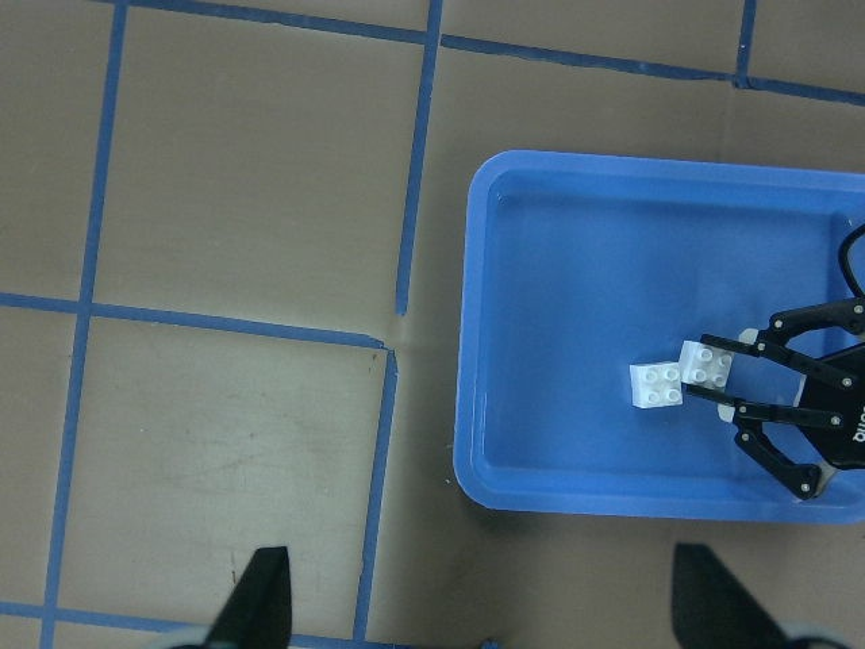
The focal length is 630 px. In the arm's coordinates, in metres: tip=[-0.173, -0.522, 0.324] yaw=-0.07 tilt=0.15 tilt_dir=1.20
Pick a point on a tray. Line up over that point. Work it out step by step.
Tray: pixel (595, 272)
Where the gripper would land: (437, 413)
Gap right in the picture ≈ 0.126 m
Gap up in the picture ≈ 0.107 m
Picture right, in the arm's axes = (cos(yaw), sin(yaw)) = (cos(-0.07), sin(-0.07)) = (0.998, -0.070)
Picture up, in the arm's axes = (-sin(yaw), cos(yaw)) = (0.070, 0.998)
Move = gap right · picture right + gap up · picture up = 0.126 · (0.998, -0.070) + 0.107 · (0.070, 0.998) = (0.133, 0.098) m
Goal = tip + move = (-0.173, -0.522) + (0.133, 0.098) = (-0.040, -0.424) m
Distance to move = √(0.133² + 0.098²) = 0.165 m
Lined up before the move (within 0.02 m)? 0.165 ≥ 0.02, so no
